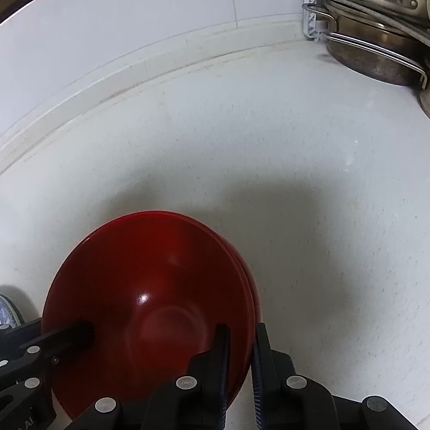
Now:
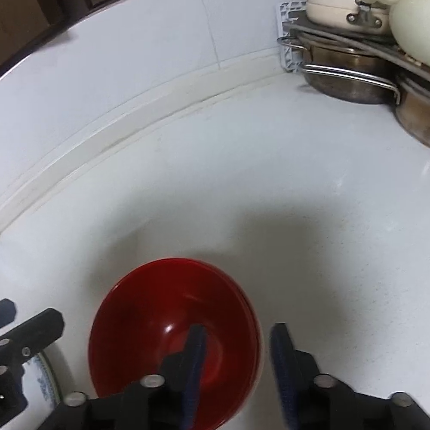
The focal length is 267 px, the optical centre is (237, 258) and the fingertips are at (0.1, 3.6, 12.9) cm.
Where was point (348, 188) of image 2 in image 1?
[363, 166]
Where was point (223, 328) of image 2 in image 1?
[211, 305]
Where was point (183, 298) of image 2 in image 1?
[166, 263]
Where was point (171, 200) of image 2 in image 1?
[169, 156]
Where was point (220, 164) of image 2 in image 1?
[227, 122]
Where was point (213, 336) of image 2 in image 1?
[197, 315]
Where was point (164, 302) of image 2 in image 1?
[143, 265]
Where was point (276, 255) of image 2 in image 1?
[280, 225]
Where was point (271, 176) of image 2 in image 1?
[282, 141]
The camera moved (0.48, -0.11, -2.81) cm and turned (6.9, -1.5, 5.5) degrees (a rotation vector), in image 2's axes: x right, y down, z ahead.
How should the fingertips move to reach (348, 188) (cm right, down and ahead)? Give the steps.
Same point in image 1: (363, 166)
Lens distortion: too large to triangulate
Depth by eye ~ 28.6 cm
Right of the camera ~ 12.9 cm
Down from the camera ~ -8.2 cm
From the fingertips = (right, down, depth) - fingertips = (12.9, -8.2, 28.6) - (0.1, 3.6, 12.9) = (12.8, -11.8, 15.7) cm
Between the fingers? no
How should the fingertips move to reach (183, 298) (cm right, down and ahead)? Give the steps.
Same point in image 1: (166, 263)
Lens distortion: small
With the camera's turn undone = (166, 263) rotated by (-6.9, 1.5, -5.5) degrees = (175, 302)
Shift in x = 175 - 183 = -8 px, too small to triangulate
Depth by eye ~ 19.7 cm
Right of the camera = (x - centre x) * depth / focal length = (183 - 237) * 19.7 / 267 = -4.0 cm
Down from the camera = (y - centre y) * depth / focal length = (298 - 258) * 19.7 / 267 = 3.0 cm
From the fingertips = (right, down, depth) - fingertips = (-4.0, 3.0, 19.7) - (0.1, 3.6, 12.9) = (-4.1, -0.6, 6.8) cm
Between the fingers? no
